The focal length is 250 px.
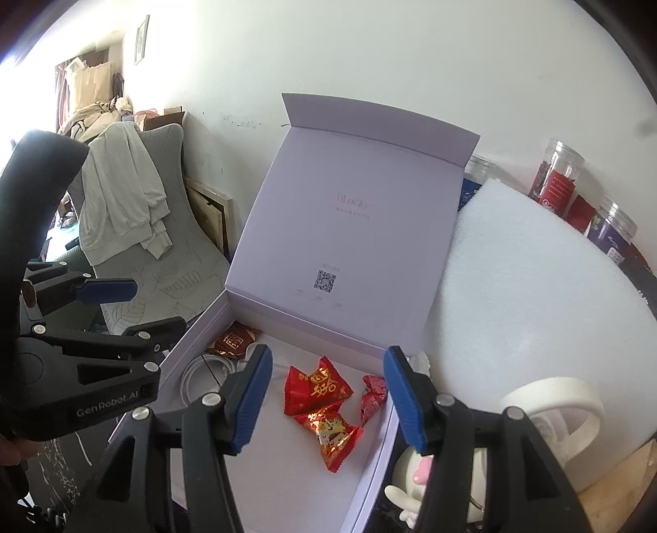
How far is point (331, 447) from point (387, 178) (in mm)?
279

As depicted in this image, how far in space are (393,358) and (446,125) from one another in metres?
0.23

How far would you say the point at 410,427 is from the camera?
0.07 metres

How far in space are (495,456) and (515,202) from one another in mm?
233

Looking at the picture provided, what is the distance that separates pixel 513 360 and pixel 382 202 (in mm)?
204

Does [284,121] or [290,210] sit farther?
[284,121]

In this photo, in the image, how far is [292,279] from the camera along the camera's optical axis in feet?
0.88

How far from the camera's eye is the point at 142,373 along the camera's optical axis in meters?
0.08

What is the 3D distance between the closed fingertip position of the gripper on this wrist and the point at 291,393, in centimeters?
13.2

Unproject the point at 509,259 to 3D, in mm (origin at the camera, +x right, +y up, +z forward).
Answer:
(168, 22, 187)

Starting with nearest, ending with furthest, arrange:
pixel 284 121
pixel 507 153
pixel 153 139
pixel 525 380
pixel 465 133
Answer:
pixel 525 380 < pixel 465 133 < pixel 507 153 < pixel 284 121 < pixel 153 139

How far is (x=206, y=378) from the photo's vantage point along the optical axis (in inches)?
9.48

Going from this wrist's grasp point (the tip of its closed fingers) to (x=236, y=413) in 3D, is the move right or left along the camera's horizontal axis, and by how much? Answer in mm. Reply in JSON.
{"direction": "left", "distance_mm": 30}

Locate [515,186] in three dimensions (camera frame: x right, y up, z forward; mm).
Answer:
(273, 141, 270)

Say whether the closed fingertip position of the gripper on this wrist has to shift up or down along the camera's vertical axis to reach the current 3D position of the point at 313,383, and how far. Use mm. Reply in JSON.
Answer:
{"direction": "down", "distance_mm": 63}

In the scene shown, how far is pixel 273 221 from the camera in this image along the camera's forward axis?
275mm

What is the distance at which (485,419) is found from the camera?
63 millimetres

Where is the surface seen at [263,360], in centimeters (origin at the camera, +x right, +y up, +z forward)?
(-2.7, -3.3, 10.2)

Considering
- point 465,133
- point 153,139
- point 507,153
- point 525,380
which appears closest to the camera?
point 525,380

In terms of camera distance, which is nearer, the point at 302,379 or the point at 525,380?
the point at 525,380

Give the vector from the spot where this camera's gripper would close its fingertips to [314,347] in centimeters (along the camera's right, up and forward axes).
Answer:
(-1.5, -3.8, 16.0)

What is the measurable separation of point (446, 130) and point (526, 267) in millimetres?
157

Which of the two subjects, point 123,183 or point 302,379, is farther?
point 123,183

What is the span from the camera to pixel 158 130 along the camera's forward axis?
23.50 inches

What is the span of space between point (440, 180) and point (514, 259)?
12.1cm

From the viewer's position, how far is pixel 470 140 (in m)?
0.20

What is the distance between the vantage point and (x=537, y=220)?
163mm
